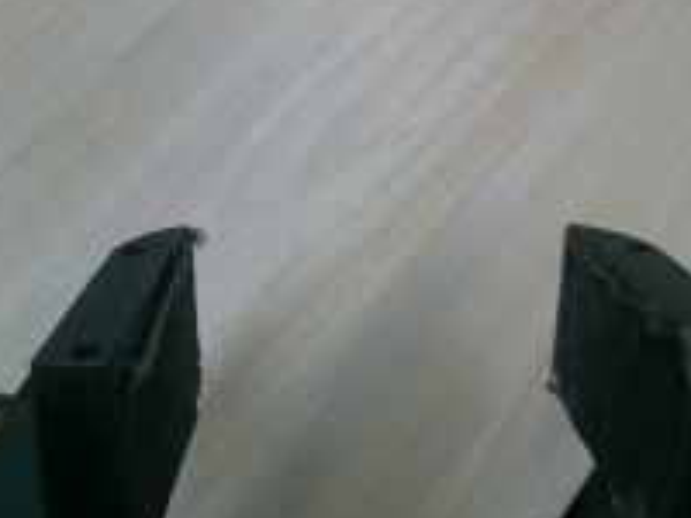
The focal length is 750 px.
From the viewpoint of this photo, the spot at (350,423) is 12.1 centimetres away.
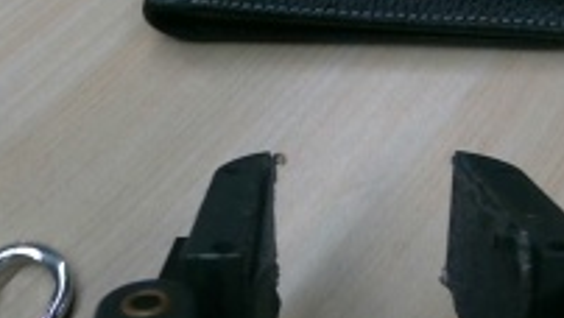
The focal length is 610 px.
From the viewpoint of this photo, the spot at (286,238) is 13.8 centimetres away.
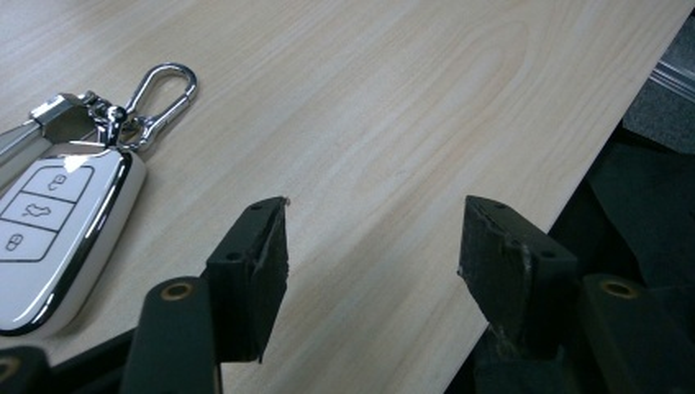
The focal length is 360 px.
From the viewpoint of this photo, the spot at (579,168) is 15.0 centimetres away.
